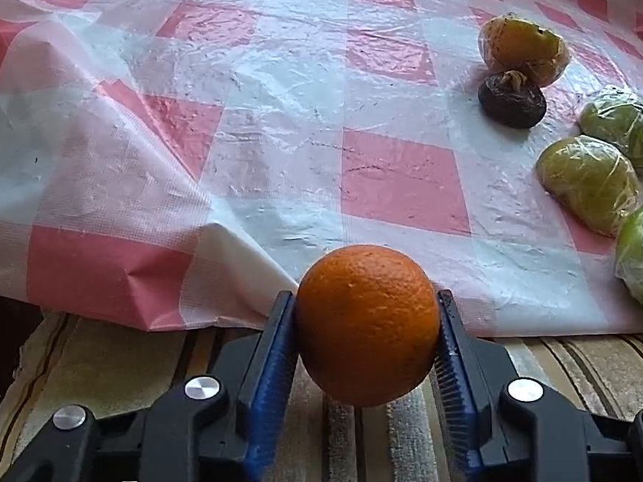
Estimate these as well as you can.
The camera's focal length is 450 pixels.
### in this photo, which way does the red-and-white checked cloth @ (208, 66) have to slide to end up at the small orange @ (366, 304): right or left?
Right

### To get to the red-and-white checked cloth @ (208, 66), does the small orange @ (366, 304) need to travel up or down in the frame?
Up

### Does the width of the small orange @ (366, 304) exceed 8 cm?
No

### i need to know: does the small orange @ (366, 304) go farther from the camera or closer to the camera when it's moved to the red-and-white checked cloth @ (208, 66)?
Farther

